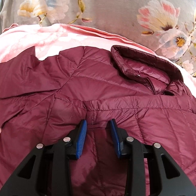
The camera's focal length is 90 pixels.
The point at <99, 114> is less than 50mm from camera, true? no
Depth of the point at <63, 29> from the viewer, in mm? 299mm
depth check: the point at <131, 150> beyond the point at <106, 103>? no
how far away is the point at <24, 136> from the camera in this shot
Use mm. 77mm
